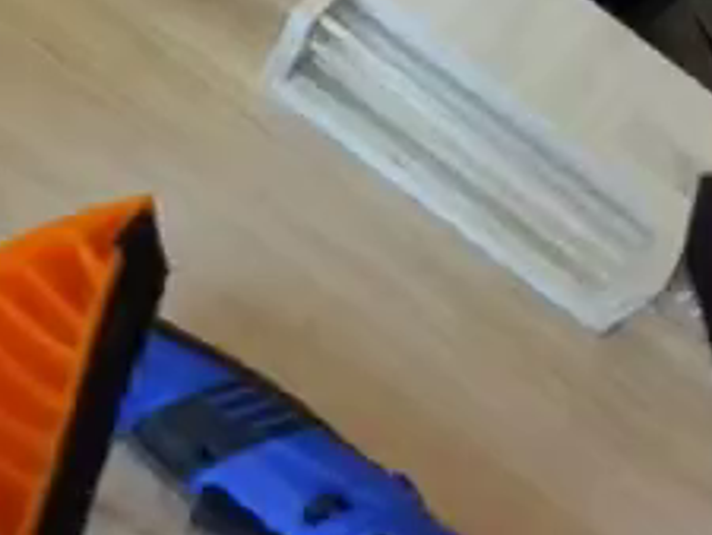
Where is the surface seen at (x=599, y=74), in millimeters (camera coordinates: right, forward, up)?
(106, 493, 84)

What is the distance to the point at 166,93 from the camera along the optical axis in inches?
18.61

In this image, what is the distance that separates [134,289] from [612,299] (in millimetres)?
346

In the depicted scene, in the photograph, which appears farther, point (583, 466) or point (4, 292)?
point (583, 466)

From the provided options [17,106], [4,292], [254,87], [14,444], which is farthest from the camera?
[254,87]

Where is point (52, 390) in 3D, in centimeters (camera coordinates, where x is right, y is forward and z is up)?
(-3.5, 13.9, -1.4)

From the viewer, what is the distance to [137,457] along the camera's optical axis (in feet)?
1.336

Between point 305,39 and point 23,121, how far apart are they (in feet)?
0.372

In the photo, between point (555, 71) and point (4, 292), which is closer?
point (4, 292)

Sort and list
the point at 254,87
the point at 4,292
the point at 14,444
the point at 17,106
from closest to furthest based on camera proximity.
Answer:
the point at 14,444
the point at 4,292
the point at 17,106
the point at 254,87

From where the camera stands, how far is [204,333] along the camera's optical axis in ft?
1.427

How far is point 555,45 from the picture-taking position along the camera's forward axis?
19.32 inches

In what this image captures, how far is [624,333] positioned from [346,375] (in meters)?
0.132

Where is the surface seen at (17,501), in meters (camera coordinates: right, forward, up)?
(-0.035, 0.124, -0.024)

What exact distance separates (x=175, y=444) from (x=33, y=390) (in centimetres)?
25.2

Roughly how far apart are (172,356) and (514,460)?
0.480 ft

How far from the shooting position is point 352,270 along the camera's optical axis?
468 millimetres

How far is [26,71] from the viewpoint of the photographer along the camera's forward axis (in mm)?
454

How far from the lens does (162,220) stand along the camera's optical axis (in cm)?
44.9

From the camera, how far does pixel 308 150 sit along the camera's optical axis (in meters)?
0.486

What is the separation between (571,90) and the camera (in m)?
0.484

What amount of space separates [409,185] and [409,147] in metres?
0.016

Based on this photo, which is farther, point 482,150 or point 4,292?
point 482,150
